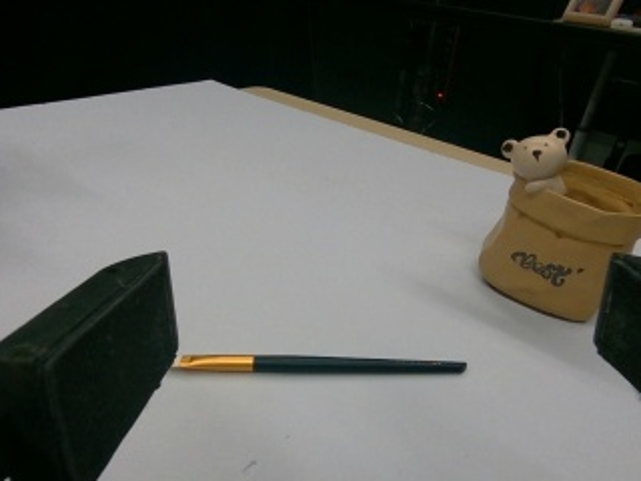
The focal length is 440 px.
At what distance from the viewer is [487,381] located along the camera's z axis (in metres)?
0.217

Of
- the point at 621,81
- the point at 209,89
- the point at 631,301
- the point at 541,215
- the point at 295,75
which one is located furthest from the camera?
the point at 295,75

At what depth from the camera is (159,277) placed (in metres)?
0.078

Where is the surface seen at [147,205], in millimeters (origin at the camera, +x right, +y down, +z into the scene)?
(-137, -28, 354)

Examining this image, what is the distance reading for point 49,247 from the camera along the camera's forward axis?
0.982ft

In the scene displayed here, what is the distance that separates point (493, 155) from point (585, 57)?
0.553 metres

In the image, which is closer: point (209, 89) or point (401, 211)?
point (401, 211)

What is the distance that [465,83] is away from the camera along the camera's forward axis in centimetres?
194.4

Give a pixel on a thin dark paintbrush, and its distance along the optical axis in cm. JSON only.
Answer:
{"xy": [325, 361], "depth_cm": 21.8}

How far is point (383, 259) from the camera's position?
0.307 meters

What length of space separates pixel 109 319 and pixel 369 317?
0.669 feet

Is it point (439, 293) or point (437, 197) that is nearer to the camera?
point (439, 293)

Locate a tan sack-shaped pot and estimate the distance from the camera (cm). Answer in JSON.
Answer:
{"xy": [571, 245], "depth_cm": 23.0}

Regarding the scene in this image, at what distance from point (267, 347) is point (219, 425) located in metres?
0.050

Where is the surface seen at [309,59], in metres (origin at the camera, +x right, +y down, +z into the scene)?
(-0.039, -0.686, 1.646)

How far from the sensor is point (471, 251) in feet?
1.049

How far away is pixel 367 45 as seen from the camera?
1.561 meters

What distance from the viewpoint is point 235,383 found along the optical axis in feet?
0.694

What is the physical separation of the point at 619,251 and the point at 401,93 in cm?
170.2
